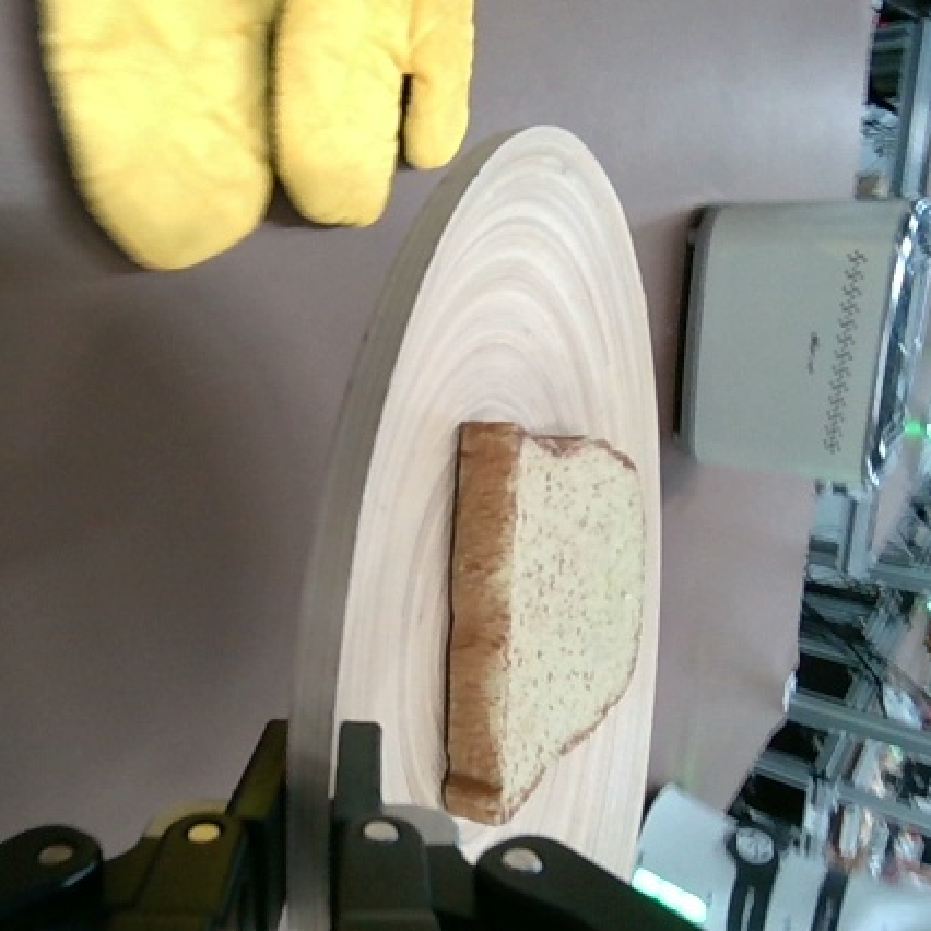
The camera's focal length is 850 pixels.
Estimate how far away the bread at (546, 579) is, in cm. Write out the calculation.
Actual size ≈ 10.7 cm
Edge pixels: (541, 778), (551, 437)
Size in the image = √((551 - 541)² + (778 - 437)²) = 341 px
Distance = focal length × actual size / size in the image = 850 × 10.7 / 341 = 26.7 cm
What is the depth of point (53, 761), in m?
0.340
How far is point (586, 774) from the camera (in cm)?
32.9
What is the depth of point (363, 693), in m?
0.205
